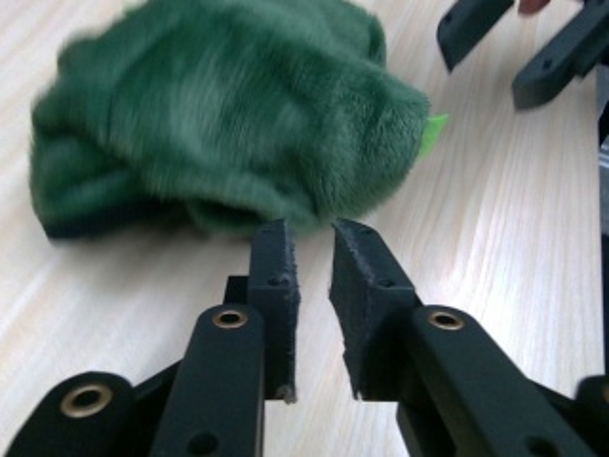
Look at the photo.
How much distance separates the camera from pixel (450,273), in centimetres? I'd say 19.2 centimetres.
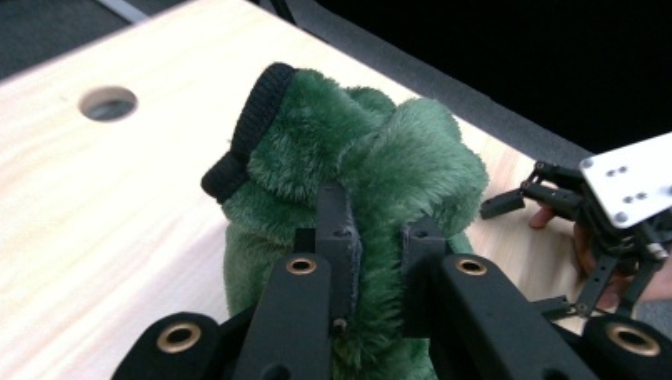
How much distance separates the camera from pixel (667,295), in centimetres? I'd say 27.5 centimetres.
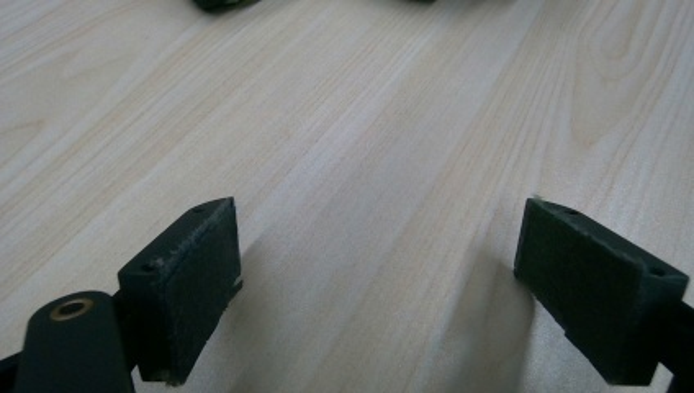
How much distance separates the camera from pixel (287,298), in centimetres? I'd say 10.0 centimetres.
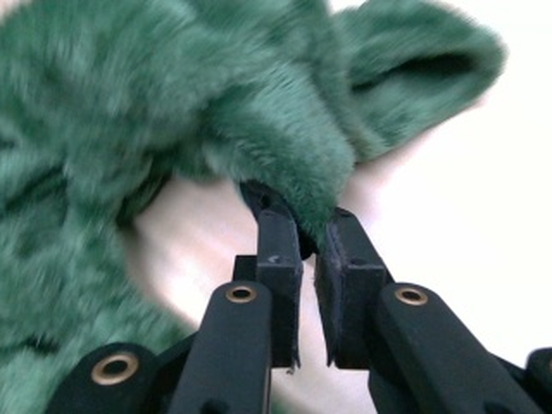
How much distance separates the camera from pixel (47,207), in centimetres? I'd say 11.0 centimetres.
